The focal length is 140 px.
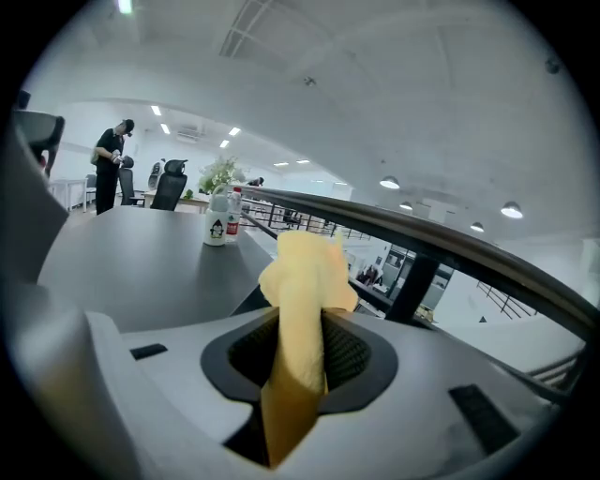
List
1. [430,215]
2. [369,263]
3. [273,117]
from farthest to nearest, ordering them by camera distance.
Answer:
1. [369,263]
2. [430,215]
3. [273,117]

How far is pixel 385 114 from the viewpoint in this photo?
2.177 meters

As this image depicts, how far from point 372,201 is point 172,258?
268.42 inches

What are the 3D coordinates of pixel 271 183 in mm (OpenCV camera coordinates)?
(-1711, -2925, 7453)

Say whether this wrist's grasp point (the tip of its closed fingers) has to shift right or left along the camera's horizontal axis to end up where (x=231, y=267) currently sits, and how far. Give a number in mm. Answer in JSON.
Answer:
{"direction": "left", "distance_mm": 203}

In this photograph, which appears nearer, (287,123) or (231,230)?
(231,230)

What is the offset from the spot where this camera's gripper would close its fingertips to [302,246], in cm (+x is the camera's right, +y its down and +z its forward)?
(0.7, -4.5, 0.5)

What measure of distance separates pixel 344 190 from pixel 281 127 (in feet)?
12.033

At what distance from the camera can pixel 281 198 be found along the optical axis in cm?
65.9

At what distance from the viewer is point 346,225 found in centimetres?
41.8

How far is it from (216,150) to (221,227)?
7.575m

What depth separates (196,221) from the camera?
26.75 inches

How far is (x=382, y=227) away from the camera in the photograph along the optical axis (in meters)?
0.328

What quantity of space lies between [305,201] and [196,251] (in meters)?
0.429

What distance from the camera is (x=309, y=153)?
10.194 feet

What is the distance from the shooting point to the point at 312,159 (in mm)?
3269

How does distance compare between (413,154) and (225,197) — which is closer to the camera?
(225,197)

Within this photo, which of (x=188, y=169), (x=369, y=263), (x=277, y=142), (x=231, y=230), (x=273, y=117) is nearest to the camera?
(x=231, y=230)

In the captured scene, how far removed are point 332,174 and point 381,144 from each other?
163.0cm

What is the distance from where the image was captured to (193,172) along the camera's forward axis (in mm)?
5323

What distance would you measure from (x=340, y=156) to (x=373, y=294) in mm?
4056

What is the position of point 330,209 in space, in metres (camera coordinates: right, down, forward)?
(0.092, -0.085, 0.447)

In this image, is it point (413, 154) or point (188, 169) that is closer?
point (413, 154)

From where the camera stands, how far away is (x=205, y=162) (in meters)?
5.493

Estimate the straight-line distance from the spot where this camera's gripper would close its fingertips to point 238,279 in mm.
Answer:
292

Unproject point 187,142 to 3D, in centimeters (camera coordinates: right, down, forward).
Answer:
(-528.2, -430.9, 464.2)

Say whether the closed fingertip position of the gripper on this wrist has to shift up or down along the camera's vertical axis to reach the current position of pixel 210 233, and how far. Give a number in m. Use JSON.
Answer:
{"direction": "up", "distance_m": 0.060}
